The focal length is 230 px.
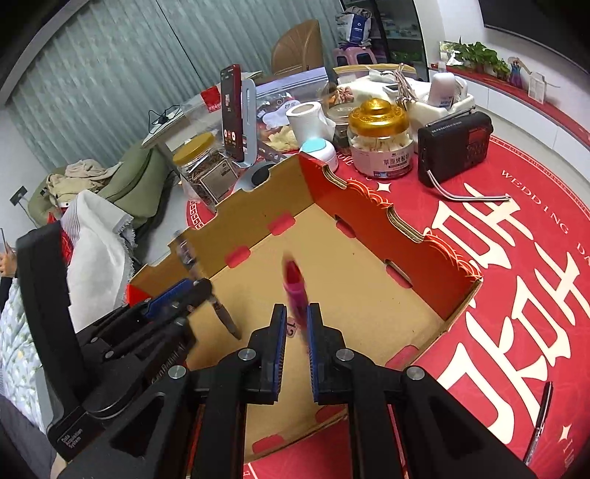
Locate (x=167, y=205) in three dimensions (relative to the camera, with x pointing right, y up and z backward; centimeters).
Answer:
(-98.9, 35.4, -150.5)

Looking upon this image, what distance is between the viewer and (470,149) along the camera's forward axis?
0.783ft

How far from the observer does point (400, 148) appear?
0.882 feet

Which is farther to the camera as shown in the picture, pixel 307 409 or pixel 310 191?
pixel 310 191

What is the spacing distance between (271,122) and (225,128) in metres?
0.117

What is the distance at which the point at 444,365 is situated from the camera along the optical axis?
160mm

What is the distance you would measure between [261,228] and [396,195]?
0.196 m

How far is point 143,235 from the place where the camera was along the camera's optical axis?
1340mm

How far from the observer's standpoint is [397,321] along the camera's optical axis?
0.654 ft

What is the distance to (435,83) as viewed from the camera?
0.196 meters

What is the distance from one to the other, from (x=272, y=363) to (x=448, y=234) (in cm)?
25.6

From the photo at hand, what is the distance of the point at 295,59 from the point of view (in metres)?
1.155

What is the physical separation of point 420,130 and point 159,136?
1.231 meters

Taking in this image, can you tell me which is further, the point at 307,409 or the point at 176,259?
the point at 176,259

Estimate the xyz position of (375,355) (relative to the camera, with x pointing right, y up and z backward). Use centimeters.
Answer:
(7.4, -9.7, -18.8)

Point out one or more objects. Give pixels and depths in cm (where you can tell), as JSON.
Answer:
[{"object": "white paper roll", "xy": [306, 121], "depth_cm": 33.0}, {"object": "black pen", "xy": [540, 420]}, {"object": "black radio", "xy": [457, 147], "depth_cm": 23.2}, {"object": "open cardboard box", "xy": [387, 228], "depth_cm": 19.2}, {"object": "gold-lidded glass jar", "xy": [379, 147]}]

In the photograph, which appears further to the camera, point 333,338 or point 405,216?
point 405,216

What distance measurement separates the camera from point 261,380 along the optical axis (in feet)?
0.223
